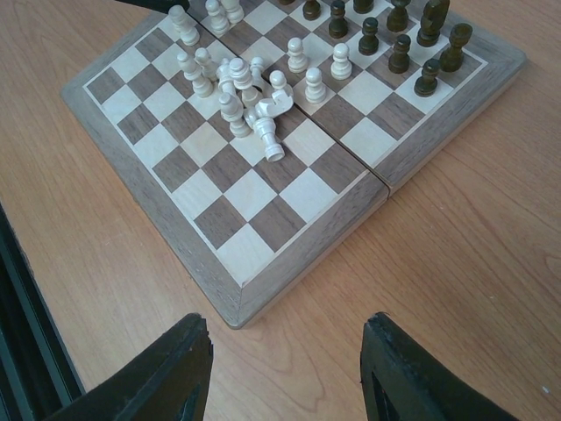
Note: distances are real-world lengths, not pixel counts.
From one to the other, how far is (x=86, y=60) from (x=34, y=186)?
0.148m

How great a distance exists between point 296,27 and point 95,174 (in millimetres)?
225

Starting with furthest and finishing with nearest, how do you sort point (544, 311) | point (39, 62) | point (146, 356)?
point (39, 62), point (544, 311), point (146, 356)

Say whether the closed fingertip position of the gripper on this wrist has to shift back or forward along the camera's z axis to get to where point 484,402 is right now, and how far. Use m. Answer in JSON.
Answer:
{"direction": "back", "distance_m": 0.043}

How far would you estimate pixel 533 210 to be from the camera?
0.237 metres

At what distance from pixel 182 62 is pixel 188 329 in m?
0.233

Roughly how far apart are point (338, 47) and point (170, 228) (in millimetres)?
181

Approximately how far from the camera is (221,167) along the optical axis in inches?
10.47

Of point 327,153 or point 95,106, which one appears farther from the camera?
point 95,106

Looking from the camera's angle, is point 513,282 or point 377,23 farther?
point 377,23

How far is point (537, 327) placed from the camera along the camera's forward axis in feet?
0.705

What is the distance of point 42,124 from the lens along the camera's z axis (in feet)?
1.151

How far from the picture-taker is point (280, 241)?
23.8cm

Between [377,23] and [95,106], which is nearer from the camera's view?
[377,23]

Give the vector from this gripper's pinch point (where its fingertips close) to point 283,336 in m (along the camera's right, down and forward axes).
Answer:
(0.001, 0.056, 0.147)

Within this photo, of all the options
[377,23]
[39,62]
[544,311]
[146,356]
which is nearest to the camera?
[146,356]

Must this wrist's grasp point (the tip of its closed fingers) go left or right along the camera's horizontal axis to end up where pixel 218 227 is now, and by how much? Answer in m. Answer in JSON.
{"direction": "left", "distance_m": 0.046}

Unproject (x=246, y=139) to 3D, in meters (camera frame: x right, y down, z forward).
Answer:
(-0.027, -0.055, 0.269)

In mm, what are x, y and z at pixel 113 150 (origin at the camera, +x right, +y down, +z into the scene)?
(-143, -51, 291)

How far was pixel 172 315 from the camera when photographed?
0.262 m

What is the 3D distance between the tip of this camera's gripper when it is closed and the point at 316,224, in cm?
14.6

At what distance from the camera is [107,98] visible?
0.311 metres

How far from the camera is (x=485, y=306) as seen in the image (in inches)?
8.83

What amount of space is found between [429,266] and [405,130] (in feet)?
0.321

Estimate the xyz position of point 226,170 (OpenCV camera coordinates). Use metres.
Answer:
(-0.042, -0.030, 0.264)

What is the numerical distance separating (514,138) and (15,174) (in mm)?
446

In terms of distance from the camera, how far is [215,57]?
0.301m
